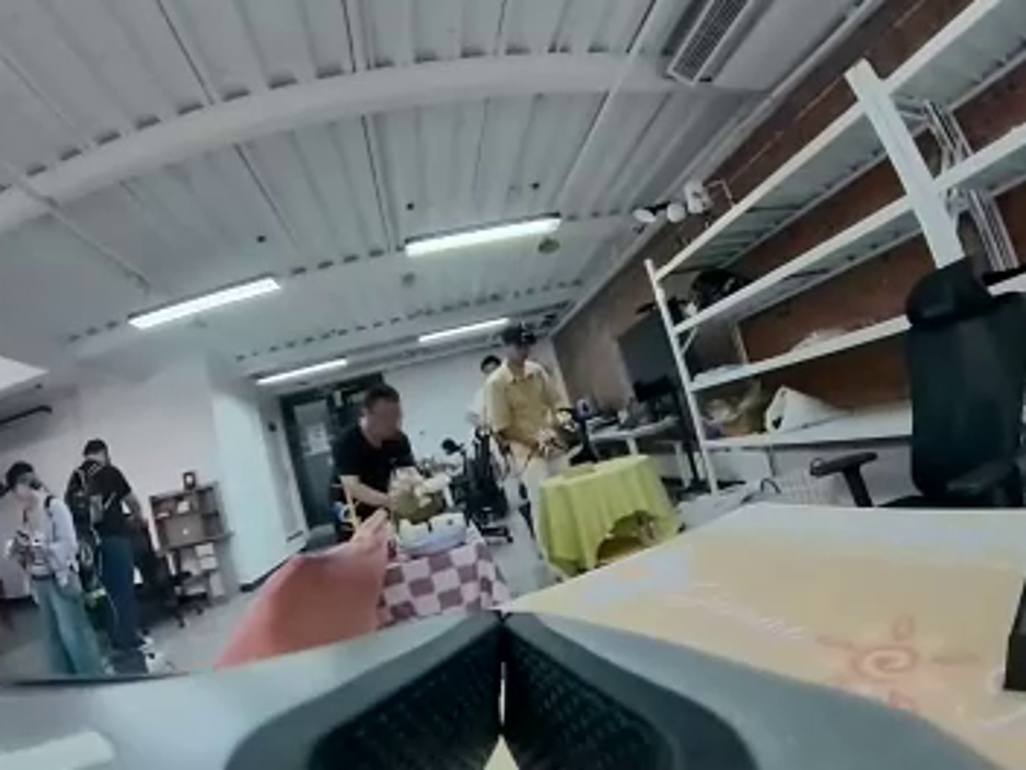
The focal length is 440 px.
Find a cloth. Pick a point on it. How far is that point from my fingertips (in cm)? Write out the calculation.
Where the fingertips would meet: pixel (477, 598), depth ≈ 10.7 cm
Cloth: pixel (622, 497), depth ≈ 196.3 cm
Ahead = object depth − fingertip depth = 196.3 − 10.7 = 185.6 cm
Right of the fingertips ≈ 55.2 cm
Down from the fingertips ≈ 43.3 cm
Distance = √(ahead² + right² + down²) = √(185.6² + 55.2² + 43.3²) = 198.4 cm
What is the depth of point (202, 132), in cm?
167.7
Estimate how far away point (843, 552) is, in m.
0.379
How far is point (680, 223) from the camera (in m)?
3.487
